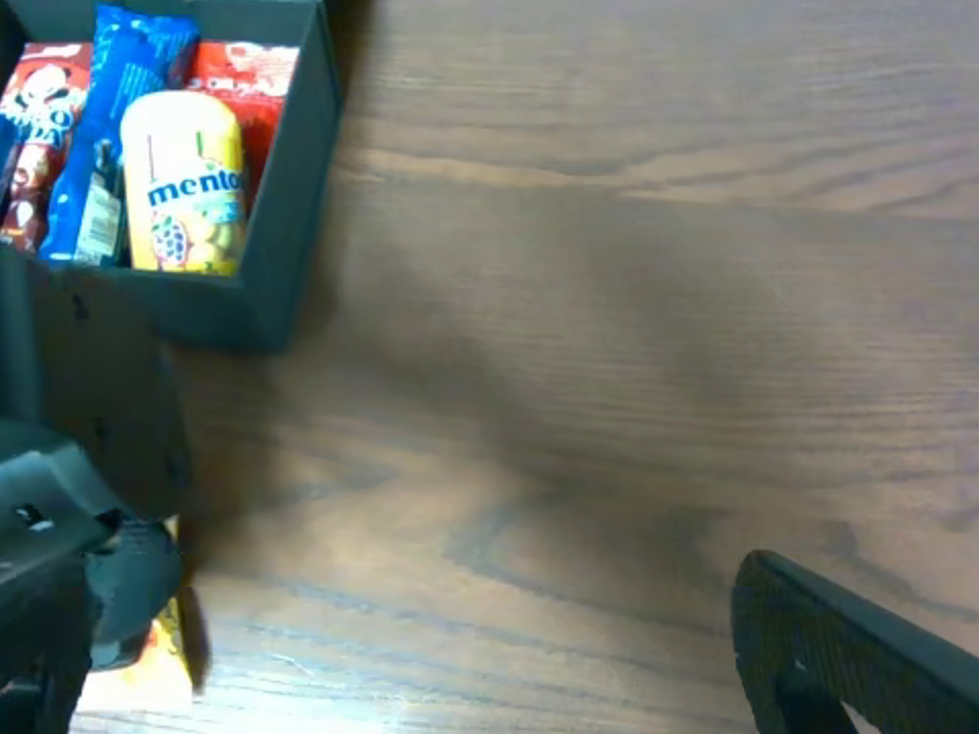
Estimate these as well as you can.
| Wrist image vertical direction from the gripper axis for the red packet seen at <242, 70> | up |
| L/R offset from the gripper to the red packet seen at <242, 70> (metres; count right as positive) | -0.096 |
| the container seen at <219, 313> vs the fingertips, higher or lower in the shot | higher |
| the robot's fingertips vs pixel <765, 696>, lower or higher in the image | higher |
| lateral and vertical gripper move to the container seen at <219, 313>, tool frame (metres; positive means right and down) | -0.090, 0.040 |
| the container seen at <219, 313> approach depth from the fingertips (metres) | 0.228 |
